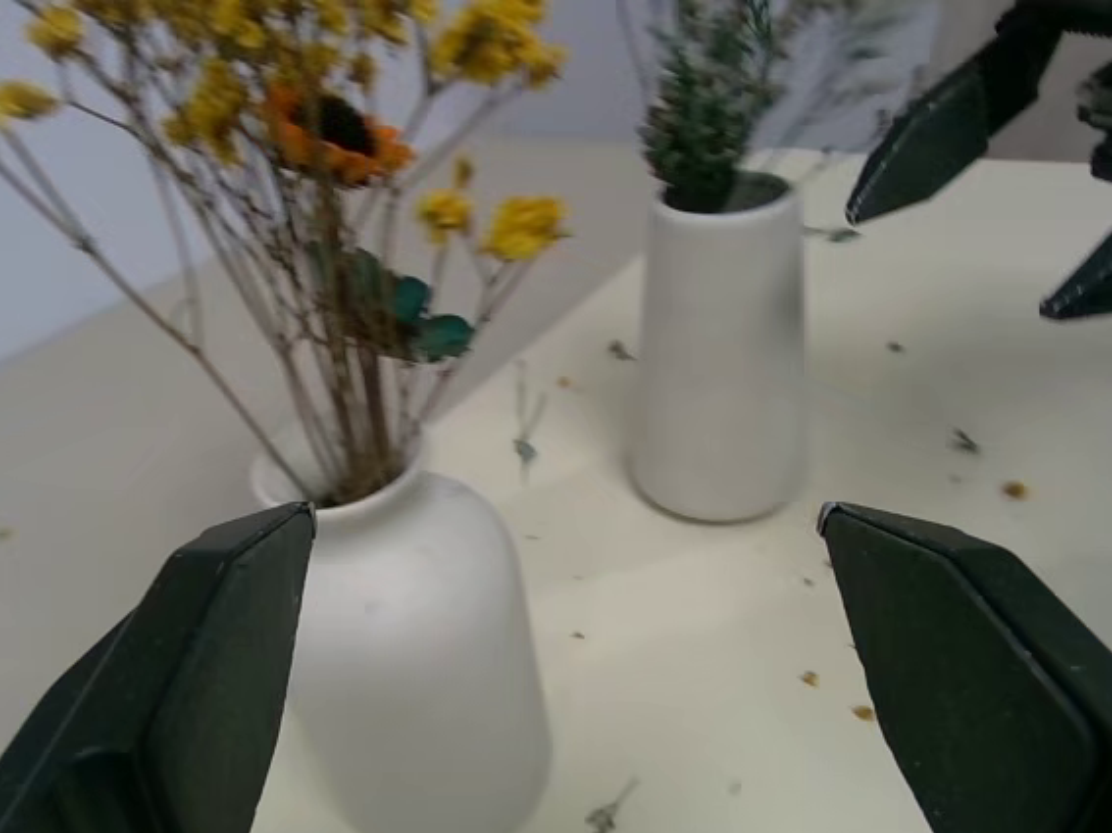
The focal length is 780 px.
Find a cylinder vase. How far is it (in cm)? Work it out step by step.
Pixel: (720, 349)
Opposite edges: (641, 343), (803, 350)
Size in pixels = √((803 − 641)² + (350 − 343)²) = 162 px
Physical size ≈ 6.4 cm
Depth = focal length × physical size / size in pixels = 780 × 6.4 / 162 = 30.8 cm
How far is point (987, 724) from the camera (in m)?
0.070
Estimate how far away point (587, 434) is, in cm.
41.1
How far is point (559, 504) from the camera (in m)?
0.371
